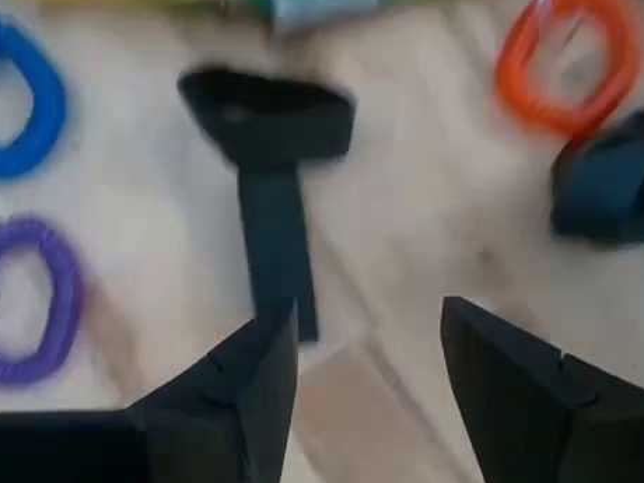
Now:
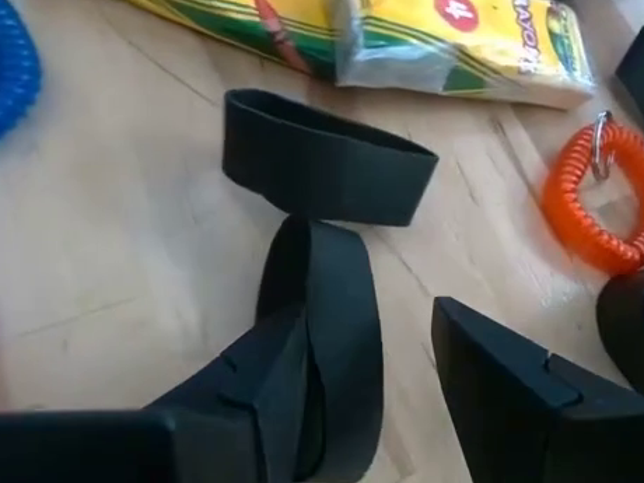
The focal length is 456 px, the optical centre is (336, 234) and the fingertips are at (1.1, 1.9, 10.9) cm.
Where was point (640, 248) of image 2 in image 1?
[590, 112]
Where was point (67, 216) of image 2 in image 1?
[112, 190]
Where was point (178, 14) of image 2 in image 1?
[148, 2]
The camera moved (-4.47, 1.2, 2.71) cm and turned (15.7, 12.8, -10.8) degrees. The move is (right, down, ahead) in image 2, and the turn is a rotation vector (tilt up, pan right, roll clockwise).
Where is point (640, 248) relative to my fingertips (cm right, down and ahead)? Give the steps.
Match in image 1: (590, 112)
Lens distortion: small
Without the rotation = (590, 112) rotated by (-15.7, -12.8, 10.8) degrees = (471, 280)
Shift in x = 471 − 640 = -169 px
Pixels from centre = 471 − 336 = 135 px
Depth = (focal length × move right − pixels from centre × move ahead) / shift = (456 × (-4.47) − 135 × 2.71) / (-169) = (-2038.32 − 365.85) / (-169) = -2404.17 / (-169) = 14.2 cm
Right of the camera ≈ 9.6 cm
Down from the camera ≈ 0.5 cm
Offset = (right, down, depth) − fingertips = (9.6, 0.5, 14.2) − (1.1, 1.9, 10.9) = (8.5, -1.4, 3.3) cm
Would the fingertips close on that exact spot? no
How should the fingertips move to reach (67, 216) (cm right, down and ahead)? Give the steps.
Match in image 1: (112, 190)
Lens distortion: small
Without the rotation = (112, 190) rotated by (-15.7, -12.8, 10.8) degrees = (-29, 260)
Shift in x = -29 − 67 = -96 px
Pixels from centre = -29 − 336 = -365 px
Depth = (focal length × move right − pixels from centre × move ahead) / shift = (456 × (-4.47) − (-365) × 2.71) / (-96) = (-2038.32 − (-989.15)) / (-96) = -1049.17 / (-96) = 10.9 cm
Right of the camera = (x − centre x) × depth / focal length = (67 − 336) × 10.9 / 456 = -6.4 cm
Down from the camera = (y − centre y) × depth / focal length = (216 − 234) × 10.9 / 456 = -0.4 cm
Offset = (right, down, depth) − fingertips = (-6.4, -0.4, 10.9) − (1.1, 1.9, 10.9) = (-7.5, -2.3, 0.0) cm
Would the fingertips close on that exact spot? no
